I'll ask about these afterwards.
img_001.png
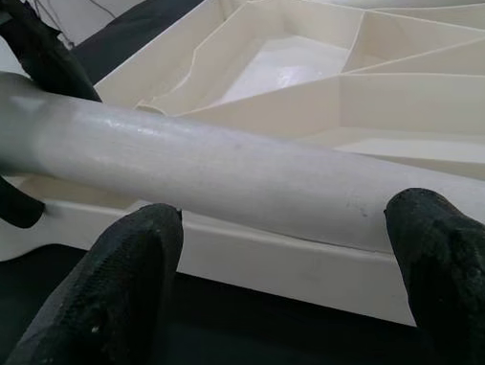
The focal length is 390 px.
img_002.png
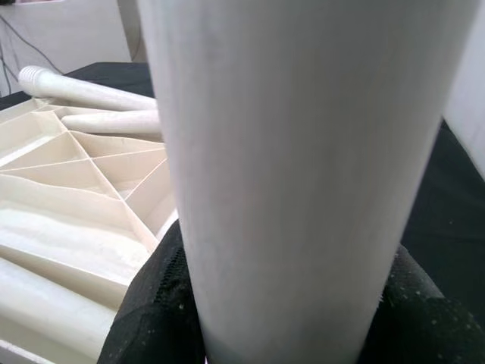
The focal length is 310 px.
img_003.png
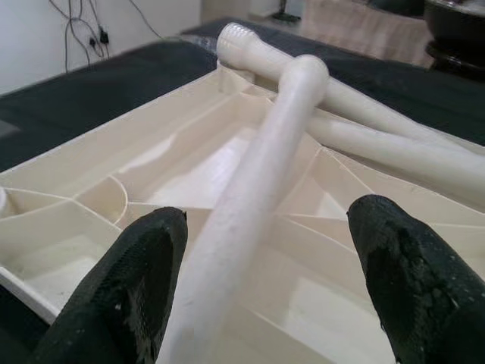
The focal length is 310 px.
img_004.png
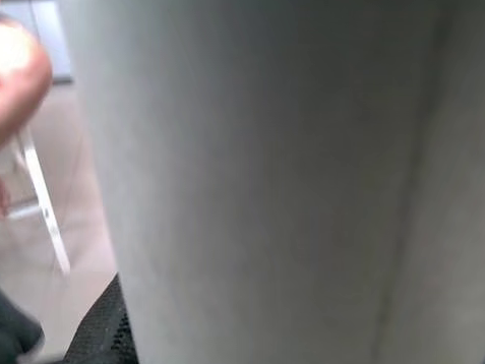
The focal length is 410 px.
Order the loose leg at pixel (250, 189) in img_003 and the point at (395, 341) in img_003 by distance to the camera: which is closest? Looks like the point at (395, 341) in img_003.
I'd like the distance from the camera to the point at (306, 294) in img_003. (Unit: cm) Looks like 18.4 cm.
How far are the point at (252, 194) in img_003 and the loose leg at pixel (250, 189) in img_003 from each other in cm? Approximately 0.3 cm.
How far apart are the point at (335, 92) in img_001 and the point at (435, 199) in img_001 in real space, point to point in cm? They're about 12.7 cm apart.
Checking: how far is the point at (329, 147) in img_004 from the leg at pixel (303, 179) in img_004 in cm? Around 0.4 cm.
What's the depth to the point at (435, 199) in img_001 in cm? Approximately 8.6 cm.
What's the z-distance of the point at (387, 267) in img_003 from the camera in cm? Close to 7.5 cm.
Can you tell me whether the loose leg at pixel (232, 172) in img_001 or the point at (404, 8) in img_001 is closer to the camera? It's the loose leg at pixel (232, 172) in img_001.
